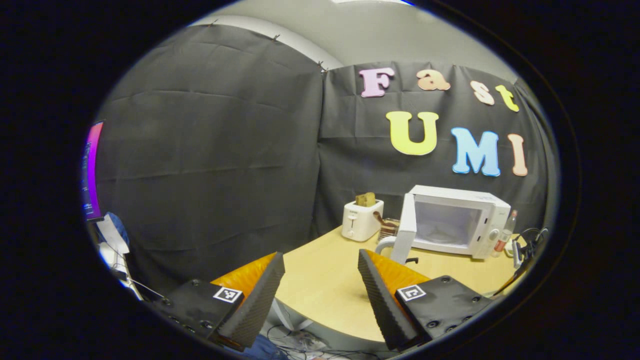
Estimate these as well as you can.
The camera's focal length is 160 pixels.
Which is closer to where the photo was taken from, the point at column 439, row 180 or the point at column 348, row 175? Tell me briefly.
Going with the point at column 439, row 180.

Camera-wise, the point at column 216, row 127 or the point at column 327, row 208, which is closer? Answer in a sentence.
That would be the point at column 216, row 127.

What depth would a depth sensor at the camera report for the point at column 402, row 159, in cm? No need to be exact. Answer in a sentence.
That's 93 centimetres.

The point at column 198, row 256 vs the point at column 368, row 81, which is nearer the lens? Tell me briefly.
Closer: the point at column 198, row 256

